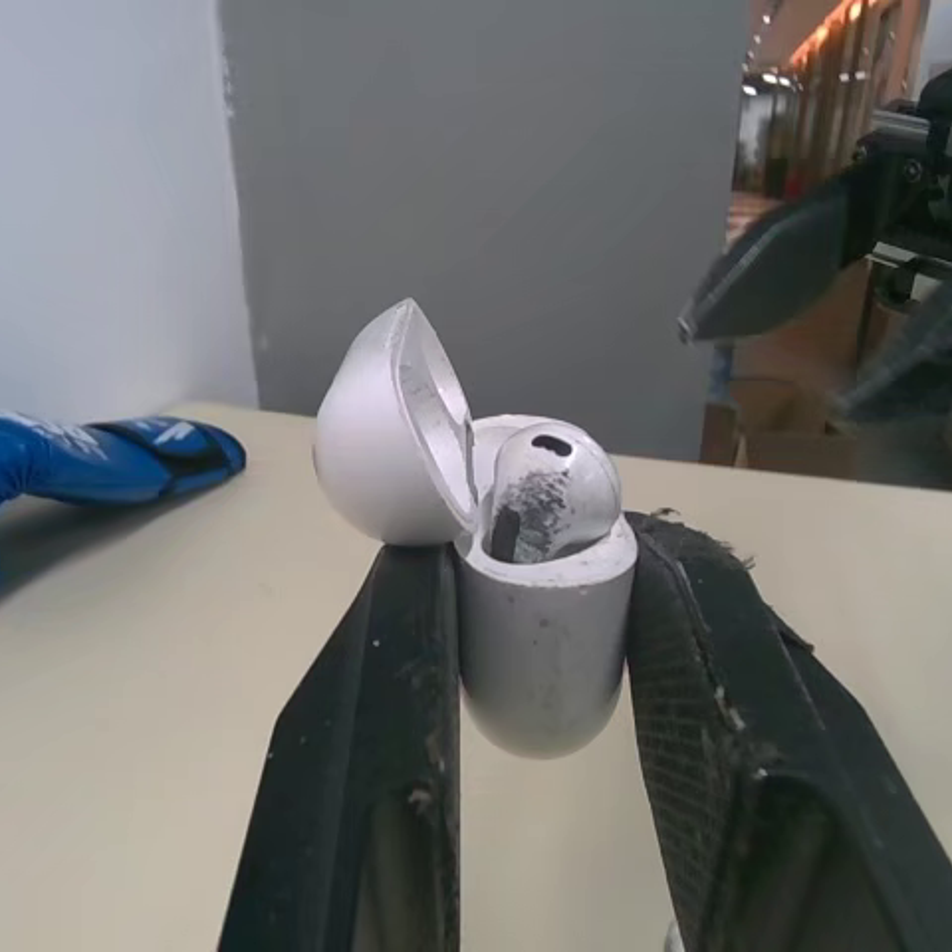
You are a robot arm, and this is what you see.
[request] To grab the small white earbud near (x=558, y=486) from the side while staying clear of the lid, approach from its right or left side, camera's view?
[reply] right
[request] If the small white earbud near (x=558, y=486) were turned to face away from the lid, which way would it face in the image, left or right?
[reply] right
